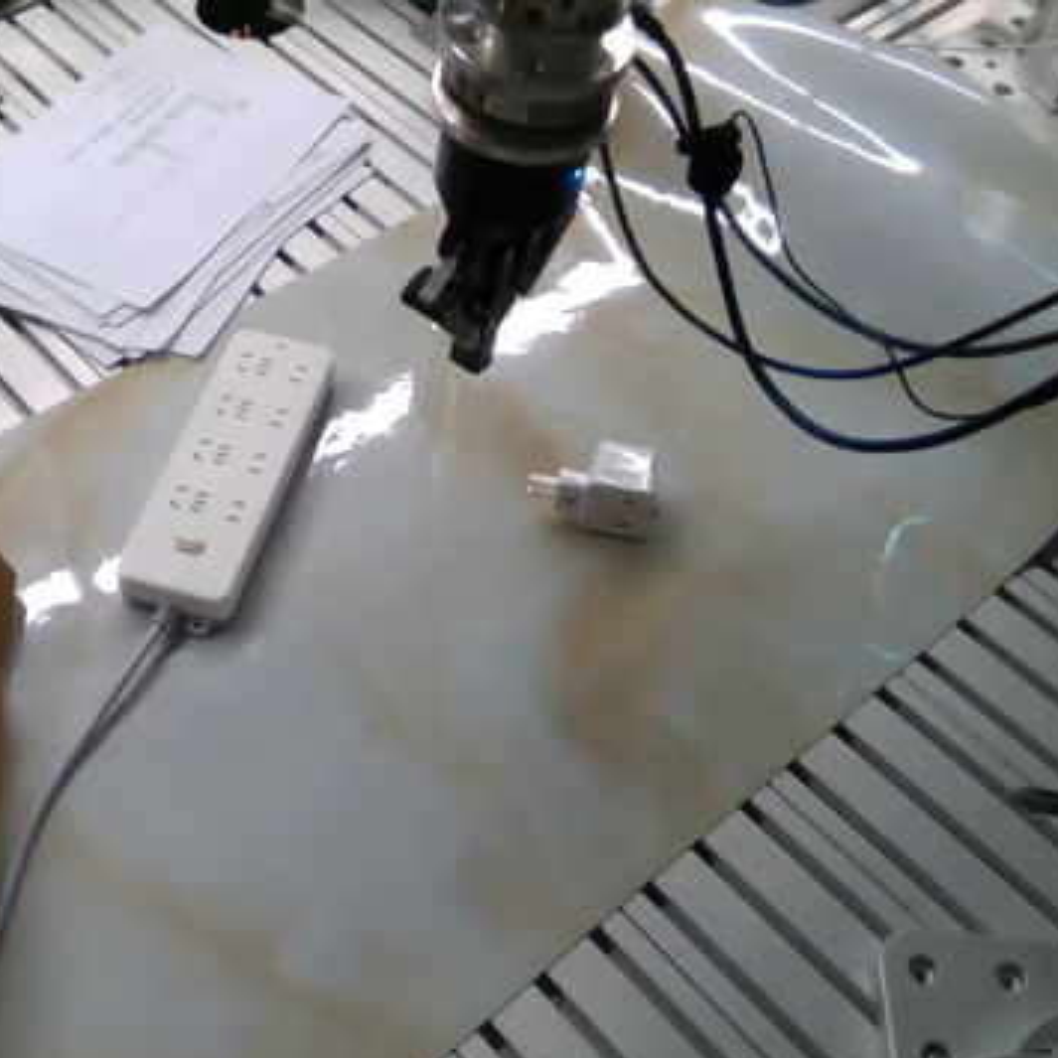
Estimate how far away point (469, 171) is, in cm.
66.0
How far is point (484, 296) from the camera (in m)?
0.733
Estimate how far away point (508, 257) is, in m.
0.707
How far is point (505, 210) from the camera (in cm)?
66.7
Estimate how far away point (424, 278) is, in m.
0.699
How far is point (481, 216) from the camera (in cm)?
67.3
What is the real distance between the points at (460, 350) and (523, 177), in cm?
14.0
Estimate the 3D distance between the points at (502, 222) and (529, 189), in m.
0.022
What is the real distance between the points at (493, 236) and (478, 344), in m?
0.086
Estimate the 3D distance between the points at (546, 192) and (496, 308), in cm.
10.7
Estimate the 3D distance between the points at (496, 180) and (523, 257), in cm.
8.0
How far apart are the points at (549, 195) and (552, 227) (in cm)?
9.1
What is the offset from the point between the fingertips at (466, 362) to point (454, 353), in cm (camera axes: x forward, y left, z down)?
-1.5, 0.8, -0.3
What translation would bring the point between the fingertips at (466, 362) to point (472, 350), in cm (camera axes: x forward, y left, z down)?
-2.1, -0.2, -0.4
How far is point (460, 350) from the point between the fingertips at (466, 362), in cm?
2.4
